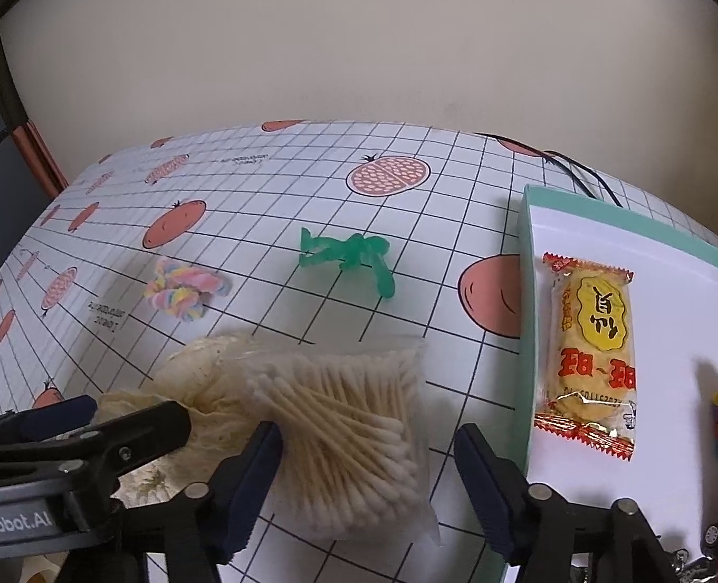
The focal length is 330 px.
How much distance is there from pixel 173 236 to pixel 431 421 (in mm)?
257

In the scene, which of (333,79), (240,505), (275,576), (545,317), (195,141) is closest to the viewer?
(240,505)

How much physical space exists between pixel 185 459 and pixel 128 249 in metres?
0.249

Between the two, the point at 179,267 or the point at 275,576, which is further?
the point at 179,267

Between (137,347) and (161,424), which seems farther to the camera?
(137,347)

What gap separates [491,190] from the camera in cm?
23.2

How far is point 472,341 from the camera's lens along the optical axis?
0.504ft

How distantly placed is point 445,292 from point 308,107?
1.299 ft

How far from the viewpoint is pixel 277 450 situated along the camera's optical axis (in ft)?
0.329

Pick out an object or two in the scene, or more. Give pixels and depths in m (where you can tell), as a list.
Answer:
- teal-rimmed white tray [526, 311]
- cream lace scrunchie [201, 381]
- yellow snack packet [592, 348]: 0.112 m
- black cable [571, 169]

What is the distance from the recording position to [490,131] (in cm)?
34.8

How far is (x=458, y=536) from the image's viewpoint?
0.097 meters

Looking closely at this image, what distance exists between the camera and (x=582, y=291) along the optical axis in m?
0.129

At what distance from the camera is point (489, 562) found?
0.278 ft

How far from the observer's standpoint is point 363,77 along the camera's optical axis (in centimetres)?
36.3

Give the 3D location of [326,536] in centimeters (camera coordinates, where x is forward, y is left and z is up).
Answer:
(9.6, 1.3, -9.1)

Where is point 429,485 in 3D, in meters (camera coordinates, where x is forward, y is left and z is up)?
(0.112, -0.029, -0.077)

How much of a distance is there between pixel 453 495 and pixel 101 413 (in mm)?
156
